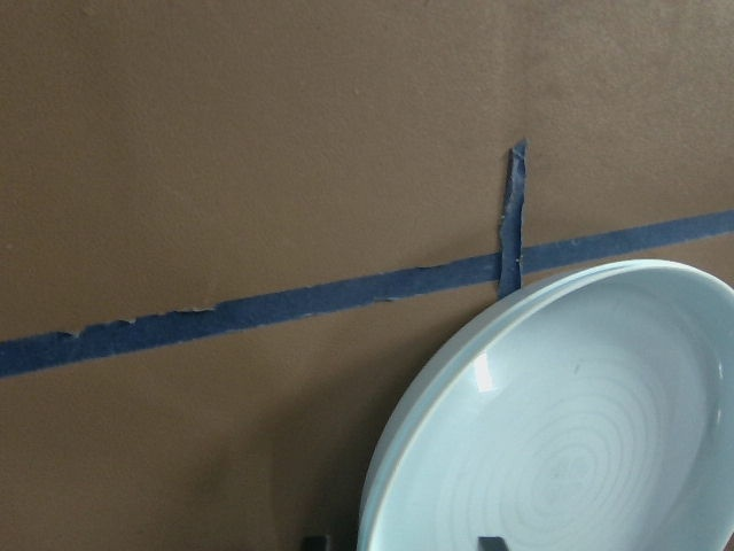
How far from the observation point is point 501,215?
17.6 cm

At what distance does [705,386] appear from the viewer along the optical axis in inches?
8.78

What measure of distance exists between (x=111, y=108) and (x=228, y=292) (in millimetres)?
54

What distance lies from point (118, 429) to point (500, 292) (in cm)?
12.5

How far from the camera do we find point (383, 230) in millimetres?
162

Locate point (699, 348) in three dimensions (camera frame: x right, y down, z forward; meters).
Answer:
(0.132, 0.025, 0.214)

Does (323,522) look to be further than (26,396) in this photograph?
Yes

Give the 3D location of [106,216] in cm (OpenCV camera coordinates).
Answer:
(-6.6, -1.7, 13.6)

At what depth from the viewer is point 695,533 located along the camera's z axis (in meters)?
0.232

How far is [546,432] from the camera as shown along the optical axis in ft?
0.651

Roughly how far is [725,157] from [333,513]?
0.644 feet

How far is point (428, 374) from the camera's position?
0.174 metres

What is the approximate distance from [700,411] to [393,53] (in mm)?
194

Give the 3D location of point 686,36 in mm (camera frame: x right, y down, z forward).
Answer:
(109, -85, 184)

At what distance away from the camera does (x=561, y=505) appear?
212 millimetres

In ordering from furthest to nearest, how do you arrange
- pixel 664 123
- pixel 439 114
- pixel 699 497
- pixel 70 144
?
pixel 699 497, pixel 664 123, pixel 439 114, pixel 70 144

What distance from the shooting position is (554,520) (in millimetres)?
213

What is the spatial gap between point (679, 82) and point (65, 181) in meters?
0.196

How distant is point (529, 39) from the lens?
163 mm

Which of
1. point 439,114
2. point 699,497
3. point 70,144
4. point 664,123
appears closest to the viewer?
point 70,144

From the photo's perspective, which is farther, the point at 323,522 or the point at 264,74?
the point at 323,522

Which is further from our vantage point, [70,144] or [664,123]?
[664,123]

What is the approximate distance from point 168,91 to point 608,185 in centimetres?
14.4
